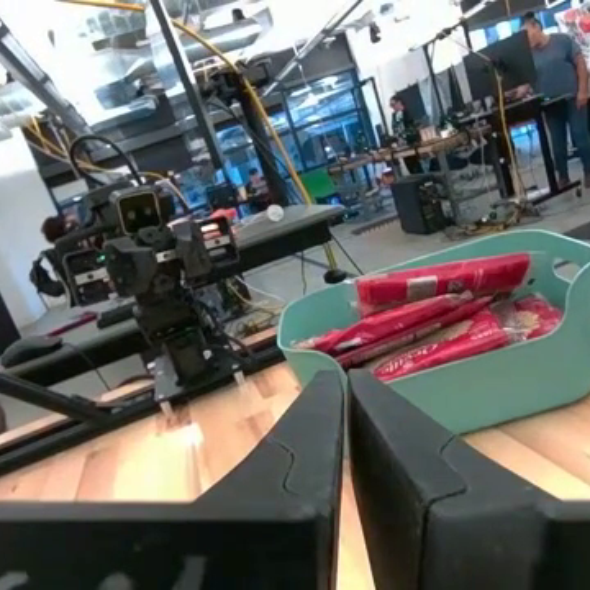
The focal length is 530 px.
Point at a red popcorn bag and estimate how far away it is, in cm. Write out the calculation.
Pixel: (489, 276)
Edge pixels: (358, 297), (527, 268)
Span in pixels = sqrt((527 - 358)**2 + (297 - 268)**2) = 171 px
True span ~ 16.0 cm
Depth = focal length * true span / span in pixels = 530 * 16.0 / 171 = 49.6 cm
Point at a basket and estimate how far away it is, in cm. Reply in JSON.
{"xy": [485, 390], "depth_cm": 42.8}
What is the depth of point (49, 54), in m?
4.339
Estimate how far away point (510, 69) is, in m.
3.702
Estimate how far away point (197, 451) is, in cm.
58.3
